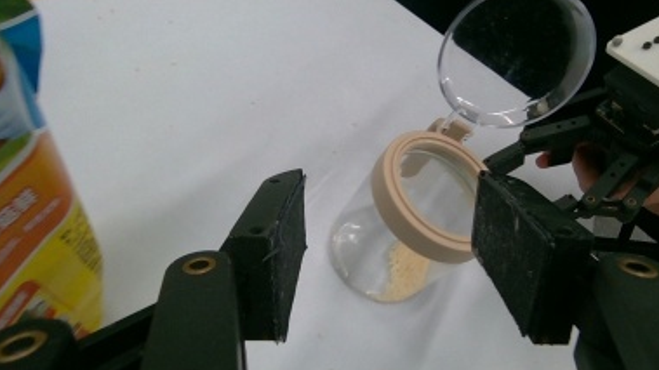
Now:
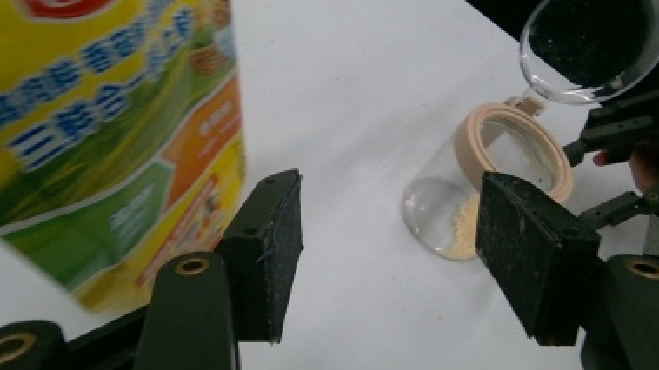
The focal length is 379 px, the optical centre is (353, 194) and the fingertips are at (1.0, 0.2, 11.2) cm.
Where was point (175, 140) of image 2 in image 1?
out of view
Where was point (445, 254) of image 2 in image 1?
[379, 297]
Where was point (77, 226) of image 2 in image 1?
out of view
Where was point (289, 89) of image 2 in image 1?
[194, 120]
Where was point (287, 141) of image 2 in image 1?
[194, 183]
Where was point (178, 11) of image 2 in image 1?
out of view
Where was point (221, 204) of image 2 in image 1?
[57, 308]
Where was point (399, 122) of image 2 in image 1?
[325, 146]
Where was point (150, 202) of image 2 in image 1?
out of view
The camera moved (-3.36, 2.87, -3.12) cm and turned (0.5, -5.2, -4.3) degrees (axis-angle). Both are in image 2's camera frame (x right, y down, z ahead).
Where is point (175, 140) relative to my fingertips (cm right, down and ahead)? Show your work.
Match in image 1: out of view, so can't triangulate
Estimated depth ≈ 12.1 cm
Right of the camera = (x - centre x) × depth / focal length = (175 - 353) × 12.1 / 379 = -5.7 cm
Down from the camera = (y - centre y) × depth / focal length = (140 - 194) × 12.1 / 379 = -1.7 cm
From the fingertips = (right, down, depth) - fingertips = (-5.7, -1.7, 12.1) - (1.0, 0.2, 11.2) = (-6.7, -1.9, 0.9) cm
Between the fingers? no
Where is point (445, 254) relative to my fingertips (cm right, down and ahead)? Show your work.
Match in image 1: (379, 297)
Lens distortion: small
With the camera's turn undone = (379, 297) rotated by (-0.5, 5.2, 4.3) degrees = (406, 305)
Shift in y = 305 - 254 = 51 px
Pixels from centre = 305 - 194 = 111 px
Depth = (focal length × move down - pixels from centre × move ahead) / shift = (379 × 2.87 - 111 × (-3.12)) / 51 = (1087.73 - (-346.32)) / 51 = 1434.05 / 51 = 28.1 cm
Right of the camera = (x - centre x) × depth / focal length = (445 - 353) × 28.1 / 379 = 6.8 cm
Down from the camera = (y - centre y) × depth / focal length = (254 - 194) × 28.1 / 379 = 4.4 cm
From the fingertips = (right, down, depth) - fingertips = (6.8, 4.4, 28.1) - (1.0, 0.2, 11.2) = (5.8, 4.2, 16.9) cm
Between the fingers? no
